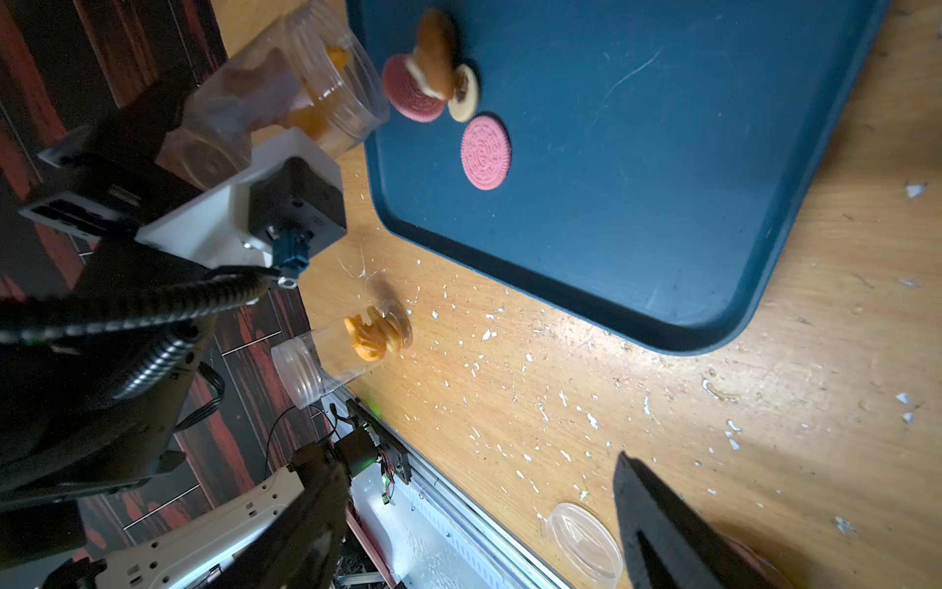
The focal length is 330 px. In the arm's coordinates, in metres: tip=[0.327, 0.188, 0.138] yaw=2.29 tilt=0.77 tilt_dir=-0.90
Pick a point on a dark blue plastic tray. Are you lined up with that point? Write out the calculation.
Dark blue plastic tray: pixel (663, 152)
Spot straight below the gripper: (645, 315)
Gap right in the image ≈ -0.008 m (measured parallel to the ground, though from here the point appears right of the landing spot)
Gap up in the image ≈ 0.077 m
Image right, in the arm's axes = (cos(yaw), sin(yaw)) = (cos(2.29), sin(2.29)) = (-0.659, 0.752)
Image up, in the arm's axes = (-sin(yaw), cos(yaw)) = (-0.752, -0.659)
Move = gap right × image right + gap up × image up = -0.008 × (-0.659, 0.752) + 0.077 × (-0.752, -0.659) = (-0.053, -0.057) m
Target = tip + move = (0.327, 0.188) + (-0.053, -0.057) = (0.274, 0.131) m
Length of the move = √((-0.053)² + (-0.057)²) = 0.078 m
Lined up (within 0.02 m)? 0.078 ≥ 0.02, so no
